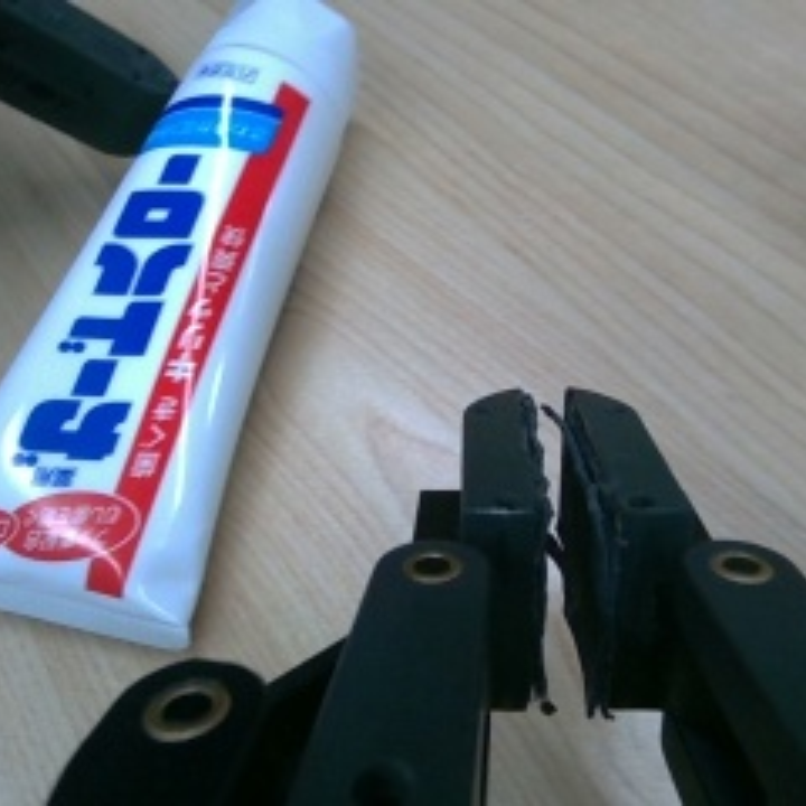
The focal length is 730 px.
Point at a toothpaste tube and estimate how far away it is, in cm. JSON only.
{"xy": [62, 535], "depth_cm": 12.9}
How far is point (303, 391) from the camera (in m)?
0.163
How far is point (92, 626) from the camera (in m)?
0.132
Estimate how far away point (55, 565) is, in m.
0.128
